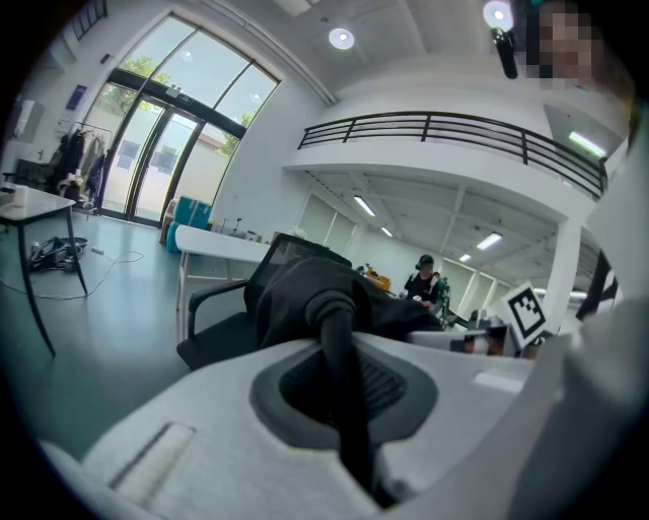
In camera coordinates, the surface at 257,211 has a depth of 134.0 inches.
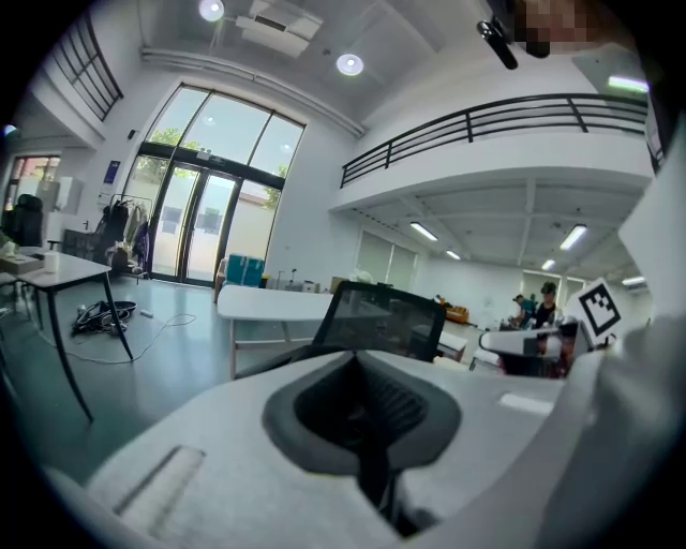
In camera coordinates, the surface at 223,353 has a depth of 49.3 inches.
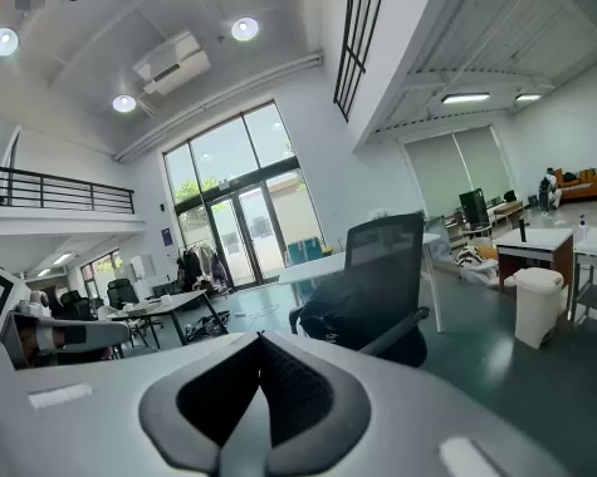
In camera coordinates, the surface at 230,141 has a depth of 168.4 inches.
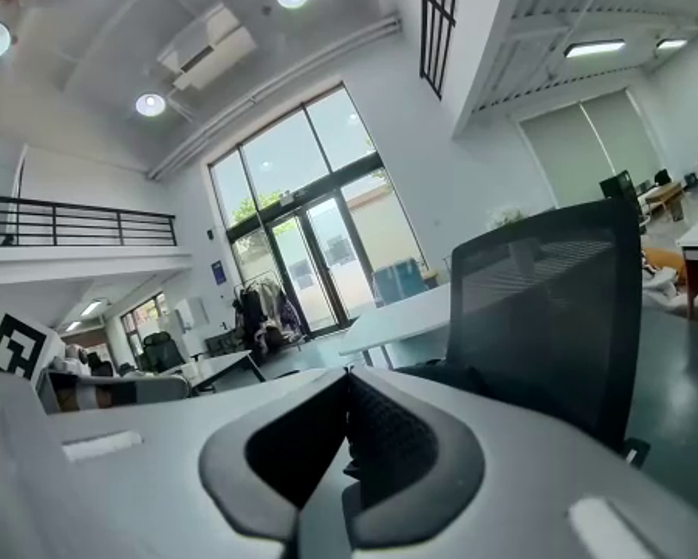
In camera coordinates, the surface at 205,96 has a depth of 137.3 inches.
